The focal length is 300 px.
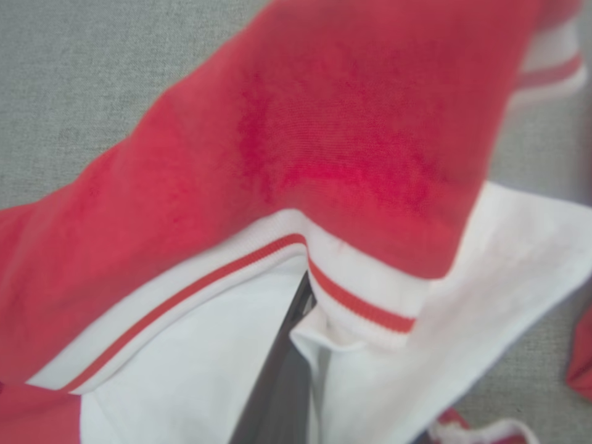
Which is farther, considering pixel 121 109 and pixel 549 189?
pixel 121 109

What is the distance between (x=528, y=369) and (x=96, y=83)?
0.730 feet

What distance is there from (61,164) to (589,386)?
228mm

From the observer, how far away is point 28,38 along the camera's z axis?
0.187 m

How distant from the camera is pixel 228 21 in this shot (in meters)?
0.157

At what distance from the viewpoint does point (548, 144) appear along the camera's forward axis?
0.112 meters

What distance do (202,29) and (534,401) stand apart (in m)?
0.209

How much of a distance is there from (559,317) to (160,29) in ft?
0.708

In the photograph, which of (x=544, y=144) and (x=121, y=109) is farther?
(x=121, y=109)

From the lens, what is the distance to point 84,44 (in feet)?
0.570

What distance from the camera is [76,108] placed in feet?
0.525

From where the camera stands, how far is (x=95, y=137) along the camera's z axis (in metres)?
0.152

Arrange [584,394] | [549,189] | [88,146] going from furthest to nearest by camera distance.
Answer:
1. [88,146]
2. [549,189]
3. [584,394]

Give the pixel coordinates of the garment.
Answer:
(332,142)

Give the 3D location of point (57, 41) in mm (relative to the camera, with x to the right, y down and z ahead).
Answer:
(-130, -98, 180)

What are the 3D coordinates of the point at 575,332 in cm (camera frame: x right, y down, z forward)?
(9.4, 3.7, 8.9)

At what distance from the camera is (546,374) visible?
3.44 inches

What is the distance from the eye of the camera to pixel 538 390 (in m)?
0.087
